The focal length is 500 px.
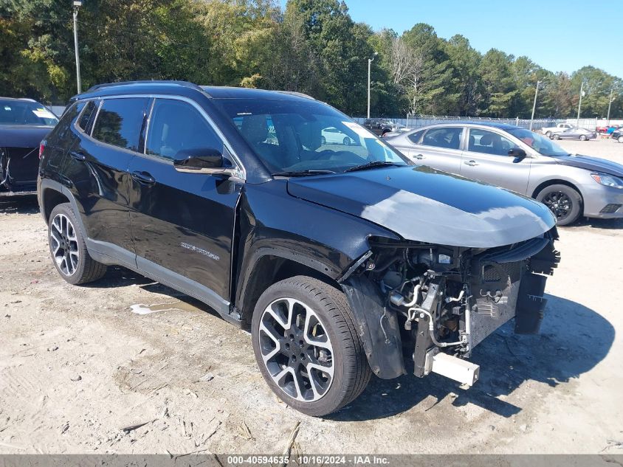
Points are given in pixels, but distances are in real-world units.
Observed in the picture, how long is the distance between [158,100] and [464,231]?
2683 millimetres

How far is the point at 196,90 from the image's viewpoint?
379 centimetres

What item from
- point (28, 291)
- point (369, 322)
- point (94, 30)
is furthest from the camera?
point (94, 30)

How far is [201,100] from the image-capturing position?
3.66m

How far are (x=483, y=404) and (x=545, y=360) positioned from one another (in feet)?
3.03

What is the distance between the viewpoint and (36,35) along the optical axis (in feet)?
124

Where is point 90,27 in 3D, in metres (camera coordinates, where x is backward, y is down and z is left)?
(-40.23, -16.73, 17.96)

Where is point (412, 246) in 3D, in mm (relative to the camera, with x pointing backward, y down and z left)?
(-2714, 69, -552)

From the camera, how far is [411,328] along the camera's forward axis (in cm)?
277

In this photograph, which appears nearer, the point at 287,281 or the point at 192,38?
the point at 287,281

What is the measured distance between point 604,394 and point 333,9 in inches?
3234

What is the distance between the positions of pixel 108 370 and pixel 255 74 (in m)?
56.0

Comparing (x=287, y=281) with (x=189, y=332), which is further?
(x=189, y=332)

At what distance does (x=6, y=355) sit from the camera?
12.3 ft

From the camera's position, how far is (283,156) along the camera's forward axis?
350cm

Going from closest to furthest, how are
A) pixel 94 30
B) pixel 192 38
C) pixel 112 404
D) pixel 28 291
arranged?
pixel 112 404, pixel 28 291, pixel 94 30, pixel 192 38

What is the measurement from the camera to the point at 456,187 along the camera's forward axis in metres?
3.37

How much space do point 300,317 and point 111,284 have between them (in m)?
3.12

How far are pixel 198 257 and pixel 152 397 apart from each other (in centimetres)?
98

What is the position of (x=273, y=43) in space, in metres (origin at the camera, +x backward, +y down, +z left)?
(-58.13, -22.27, 4.46)

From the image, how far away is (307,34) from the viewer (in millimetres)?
75750

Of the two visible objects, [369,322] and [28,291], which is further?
[28,291]

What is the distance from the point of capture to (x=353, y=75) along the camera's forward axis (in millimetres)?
76558
